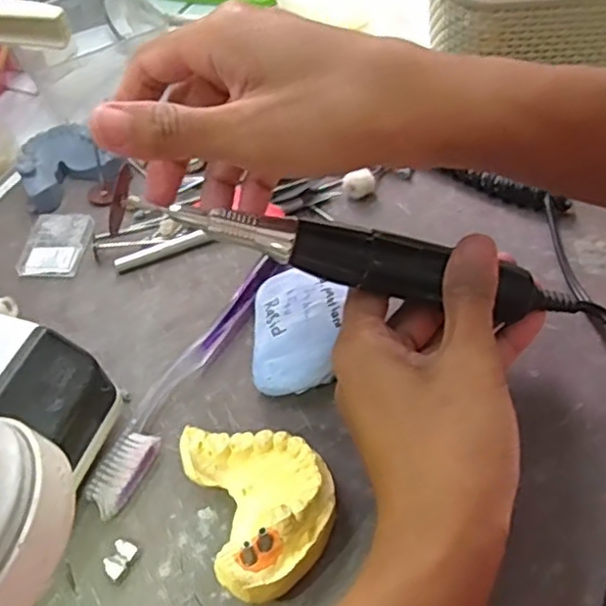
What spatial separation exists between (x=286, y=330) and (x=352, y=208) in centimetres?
11.8

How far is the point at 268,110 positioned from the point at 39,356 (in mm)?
137

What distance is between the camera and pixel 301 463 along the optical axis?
273mm

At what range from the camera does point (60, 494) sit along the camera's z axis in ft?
0.568

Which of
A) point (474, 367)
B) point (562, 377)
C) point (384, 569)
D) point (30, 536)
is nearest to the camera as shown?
point (30, 536)

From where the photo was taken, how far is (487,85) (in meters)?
0.222

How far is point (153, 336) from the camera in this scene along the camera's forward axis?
347mm

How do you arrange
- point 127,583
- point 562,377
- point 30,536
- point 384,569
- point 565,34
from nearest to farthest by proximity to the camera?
1. point 30,536
2. point 384,569
3. point 127,583
4. point 562,377
5. point 565,34

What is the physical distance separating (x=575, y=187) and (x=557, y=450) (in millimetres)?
114

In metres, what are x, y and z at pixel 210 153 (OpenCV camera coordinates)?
(-0.033, -0.053, 0.234)

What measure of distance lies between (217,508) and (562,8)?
0.335 meters

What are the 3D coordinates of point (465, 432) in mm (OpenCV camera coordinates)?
(56, 45, 228)

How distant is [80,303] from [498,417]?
0.780 feet

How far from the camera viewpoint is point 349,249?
0.271 m

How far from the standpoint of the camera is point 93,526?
0.285m

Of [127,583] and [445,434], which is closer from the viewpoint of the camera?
[445,434]

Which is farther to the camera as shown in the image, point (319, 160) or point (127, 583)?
point (127, 583)

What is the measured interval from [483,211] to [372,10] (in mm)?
229

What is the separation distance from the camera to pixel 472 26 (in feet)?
1.321

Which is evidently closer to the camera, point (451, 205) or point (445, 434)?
point (445, 434)

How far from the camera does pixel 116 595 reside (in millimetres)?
270

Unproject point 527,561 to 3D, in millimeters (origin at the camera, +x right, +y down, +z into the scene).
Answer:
(89, 103, 262)

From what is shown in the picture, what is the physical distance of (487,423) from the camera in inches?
9.14
